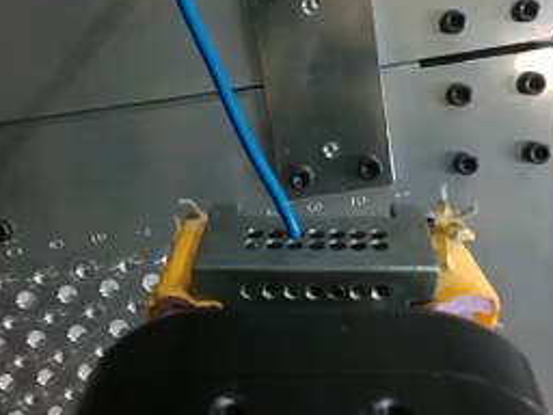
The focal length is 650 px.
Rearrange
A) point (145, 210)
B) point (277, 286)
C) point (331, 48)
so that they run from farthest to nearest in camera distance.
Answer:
point (145, 210) → point (331, 48) → point (277, 286)

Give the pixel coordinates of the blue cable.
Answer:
[219, 74]

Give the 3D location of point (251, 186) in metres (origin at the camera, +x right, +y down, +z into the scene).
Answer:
(-0.011, -0.009, 0.296)

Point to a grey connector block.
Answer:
(312, 251)

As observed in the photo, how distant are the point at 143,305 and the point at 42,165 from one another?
8.0 cm

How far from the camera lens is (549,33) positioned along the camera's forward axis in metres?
0.27

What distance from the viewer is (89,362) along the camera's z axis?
324mm

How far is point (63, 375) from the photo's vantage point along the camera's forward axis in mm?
326

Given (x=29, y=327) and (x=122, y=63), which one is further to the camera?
(x=29, y=327)

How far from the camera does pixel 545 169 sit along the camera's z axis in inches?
11.21

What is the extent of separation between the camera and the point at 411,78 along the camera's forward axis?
0.28 m

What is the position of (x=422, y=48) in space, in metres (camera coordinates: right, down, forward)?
(0.063, -0.069, 0.278)

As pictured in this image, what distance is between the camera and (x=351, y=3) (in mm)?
272

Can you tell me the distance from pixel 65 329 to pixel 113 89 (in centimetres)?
11.8

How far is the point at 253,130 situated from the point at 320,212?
0.159 ft

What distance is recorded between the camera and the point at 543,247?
0.957ft

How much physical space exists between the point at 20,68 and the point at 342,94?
0.14 m

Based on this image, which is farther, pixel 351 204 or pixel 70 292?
pixel 70 292

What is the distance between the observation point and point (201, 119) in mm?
291
